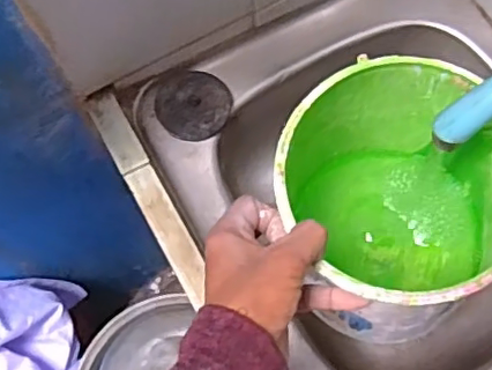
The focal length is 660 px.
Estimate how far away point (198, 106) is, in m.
0.69
